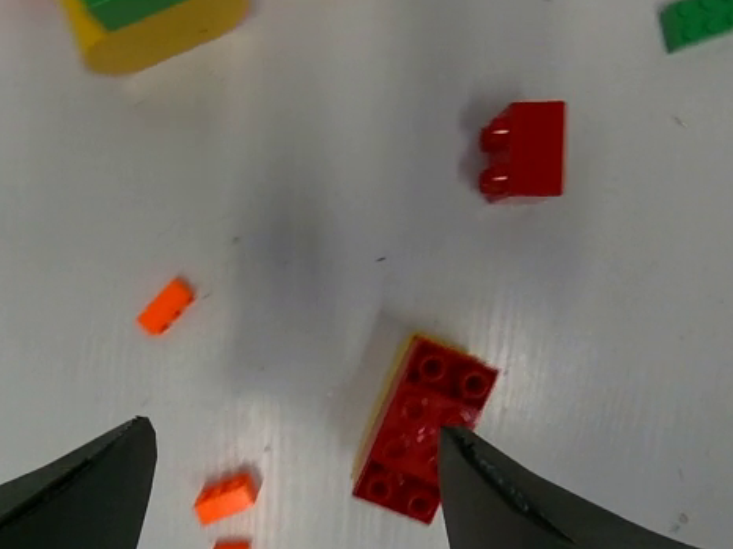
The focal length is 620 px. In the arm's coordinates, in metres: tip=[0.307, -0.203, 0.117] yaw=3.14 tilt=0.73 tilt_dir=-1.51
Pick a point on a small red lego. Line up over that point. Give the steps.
Small red lego: pixel (521, 140)
Spot straight below the gripper: (321, 366)
Error right in the picture ≈ 0.070 m
Error up in the picture ≈ 0.084 m
Picture right, in the arm's axes = (cos(yaw), sin(yaw)) = (cos(3.14), sin(3.14)) = (-1.000, 0.002)
Picture up, in the arm's axes = (-sin(yaw), cos(yaw)) = (-0.002, -1.000)
Move = error right × picture right + error up × picture up = 0.070 × (-1.000, 0.002) + 0.084 × (-0.002, -1.000) = (-0.070, -0.084) m
Target = tip + move = (0.307, -0.203) + (-0.070, -0.084) = (0.237, -0.287) m
Distance to move = √((-0.070)² + (-0.084)²) = 0.109 m
Lined up already (within 0.02 m)? 0.109 ≥ 0.02, so no
